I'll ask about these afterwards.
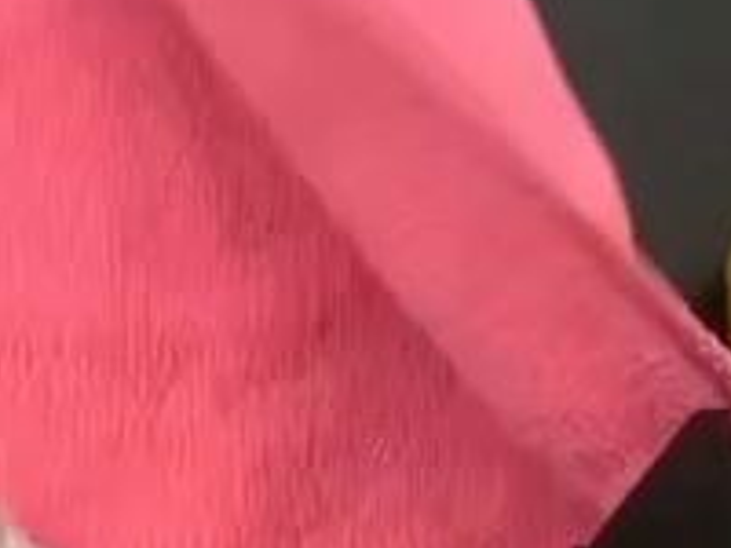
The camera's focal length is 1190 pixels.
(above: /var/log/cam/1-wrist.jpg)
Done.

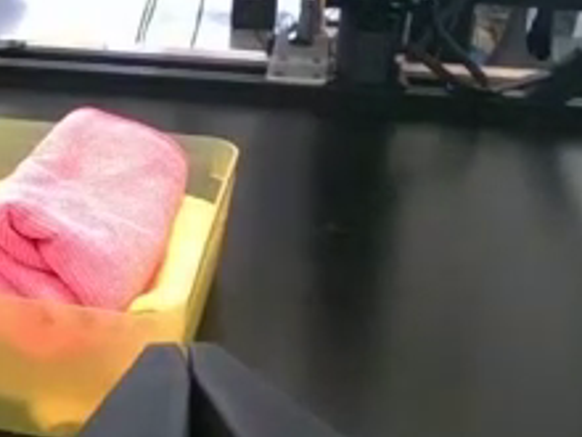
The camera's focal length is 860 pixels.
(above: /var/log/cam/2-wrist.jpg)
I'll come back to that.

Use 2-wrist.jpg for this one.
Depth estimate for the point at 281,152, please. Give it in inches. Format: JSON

{"value_in": 24.6}

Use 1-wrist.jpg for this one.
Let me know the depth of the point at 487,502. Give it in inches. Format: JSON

{"value_in": 7.7}

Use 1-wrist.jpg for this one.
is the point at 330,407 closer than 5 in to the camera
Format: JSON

{"value": false}

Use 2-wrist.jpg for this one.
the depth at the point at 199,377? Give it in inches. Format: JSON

{"value_in": 3.7}

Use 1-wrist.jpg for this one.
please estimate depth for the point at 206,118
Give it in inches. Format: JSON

{"value_in": 9.3}

